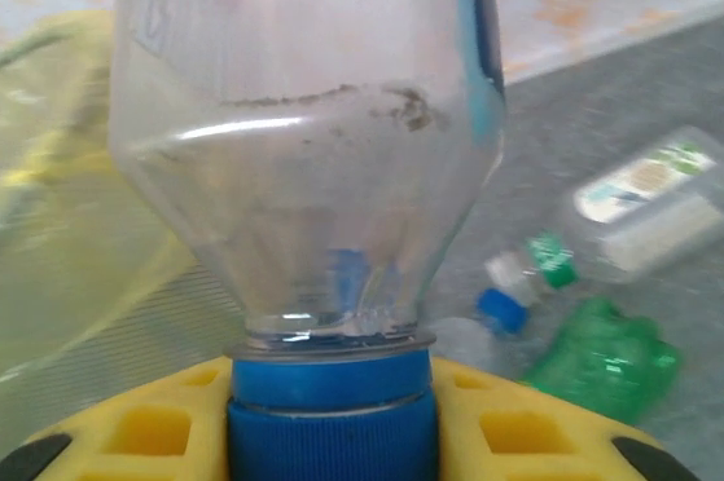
Operator: Would the NumPy slice img[:, img.shape[1] // 2:] include the blue cap at <505, 316>?
Robot: yes
Operator: Which side of the image centre is crowded by the blue cap at <505, 316>, right or left?
Robot: right
